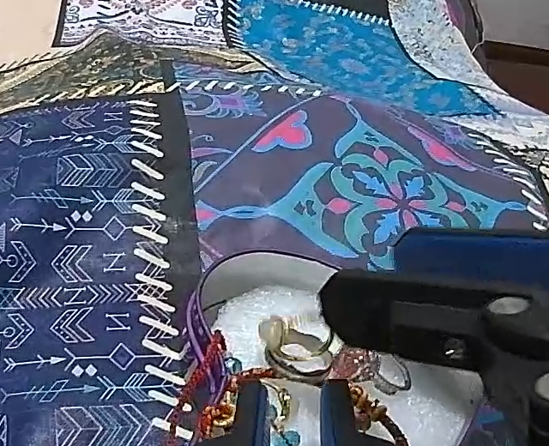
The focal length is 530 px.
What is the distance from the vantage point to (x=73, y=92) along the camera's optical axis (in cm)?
25.9

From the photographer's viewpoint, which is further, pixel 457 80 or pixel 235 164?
pixel 457 80

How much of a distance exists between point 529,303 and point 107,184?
0.568 ft

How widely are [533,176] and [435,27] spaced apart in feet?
1.52

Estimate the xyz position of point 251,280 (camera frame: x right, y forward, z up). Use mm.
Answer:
(-8, 176, -19)

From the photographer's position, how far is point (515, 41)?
1.83 m

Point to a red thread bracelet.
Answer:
(200, 399)

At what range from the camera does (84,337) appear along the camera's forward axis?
174 millimetres

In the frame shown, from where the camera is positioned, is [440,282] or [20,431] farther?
[20,431]

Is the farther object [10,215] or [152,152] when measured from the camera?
[152,152]

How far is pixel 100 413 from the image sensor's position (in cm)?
15.5

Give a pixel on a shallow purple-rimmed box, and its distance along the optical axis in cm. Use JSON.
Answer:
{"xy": [204, 304], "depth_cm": 16.4}

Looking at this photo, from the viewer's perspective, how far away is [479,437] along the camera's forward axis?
0.601 feet

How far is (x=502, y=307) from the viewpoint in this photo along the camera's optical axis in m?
0.09

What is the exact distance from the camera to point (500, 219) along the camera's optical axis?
0.823ft

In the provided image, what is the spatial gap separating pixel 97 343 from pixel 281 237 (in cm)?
8.7

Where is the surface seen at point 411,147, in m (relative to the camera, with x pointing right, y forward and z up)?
(0.073, 0.276, 0.042)

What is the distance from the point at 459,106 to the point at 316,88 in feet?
0.81

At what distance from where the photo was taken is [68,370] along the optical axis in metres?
0.16
